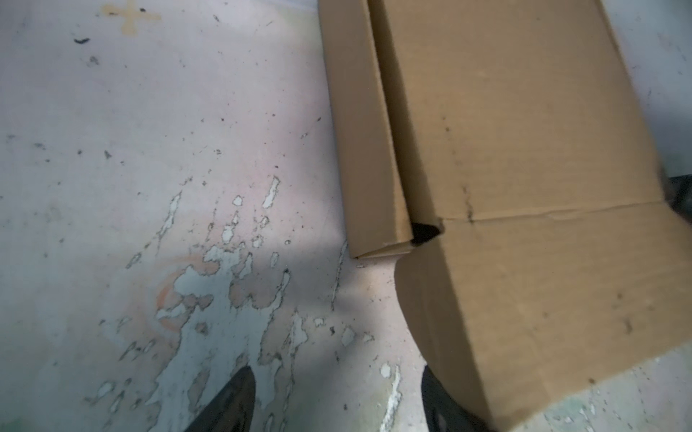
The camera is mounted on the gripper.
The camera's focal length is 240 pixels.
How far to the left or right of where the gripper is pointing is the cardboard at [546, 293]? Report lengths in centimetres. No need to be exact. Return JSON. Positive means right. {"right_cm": 7}
